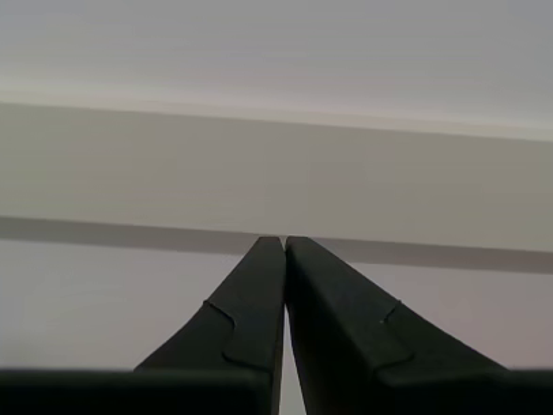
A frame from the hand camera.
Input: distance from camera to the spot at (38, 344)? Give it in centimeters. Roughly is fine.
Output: 45cm.
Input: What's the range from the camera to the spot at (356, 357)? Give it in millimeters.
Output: 65mm.
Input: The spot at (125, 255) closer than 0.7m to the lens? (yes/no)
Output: Yes.
